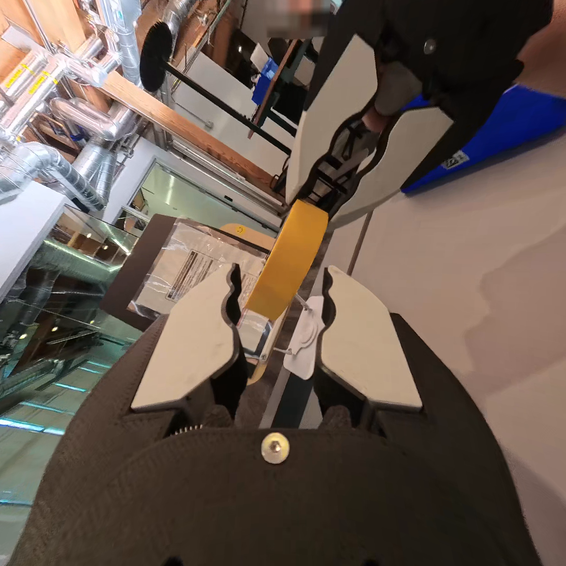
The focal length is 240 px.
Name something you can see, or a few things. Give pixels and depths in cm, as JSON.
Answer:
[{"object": "blue bin", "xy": [505, 131], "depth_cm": 35.9}, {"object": "stand", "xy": [306, 342], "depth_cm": 63.5}]

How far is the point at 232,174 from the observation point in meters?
4.72

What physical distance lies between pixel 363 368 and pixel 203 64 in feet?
22.22

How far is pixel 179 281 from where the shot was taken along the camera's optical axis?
0.54 m

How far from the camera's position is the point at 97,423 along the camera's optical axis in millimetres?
57

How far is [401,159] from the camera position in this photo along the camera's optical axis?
142 mm

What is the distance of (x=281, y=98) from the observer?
2.61 meters

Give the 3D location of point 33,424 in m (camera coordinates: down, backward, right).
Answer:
(2.391, -4.025, -4.235)

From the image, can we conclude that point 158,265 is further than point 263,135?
No

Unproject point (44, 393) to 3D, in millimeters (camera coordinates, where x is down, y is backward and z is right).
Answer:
(2273, -4876, -4888)

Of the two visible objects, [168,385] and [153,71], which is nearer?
[168,385]

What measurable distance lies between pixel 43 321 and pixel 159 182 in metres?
3.18

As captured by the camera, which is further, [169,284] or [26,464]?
[26,464]

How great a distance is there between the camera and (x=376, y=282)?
1.698 ft

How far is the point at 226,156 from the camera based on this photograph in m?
2.90

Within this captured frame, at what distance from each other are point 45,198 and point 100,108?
5.000 feet

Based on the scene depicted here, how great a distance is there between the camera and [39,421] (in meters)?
4.12

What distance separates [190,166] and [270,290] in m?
4.61
